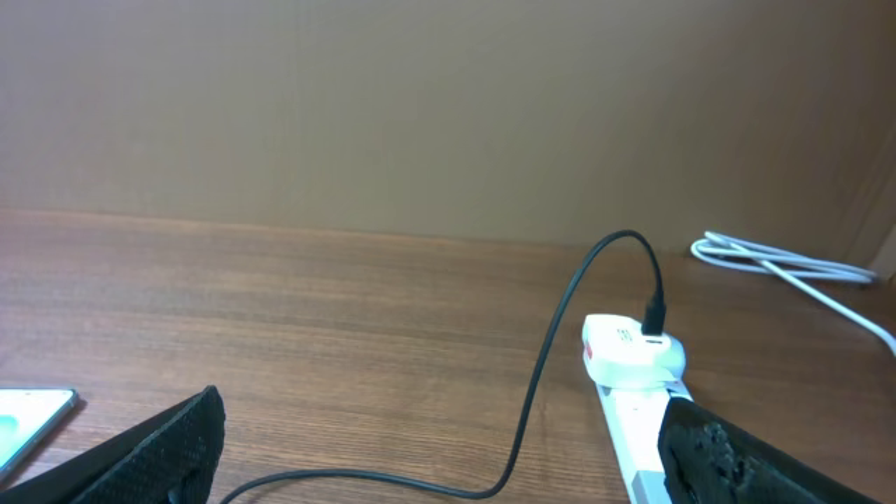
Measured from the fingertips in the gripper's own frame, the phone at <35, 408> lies 29 centimeters to the left, 16 centimeters down and 17 centimeters forward.
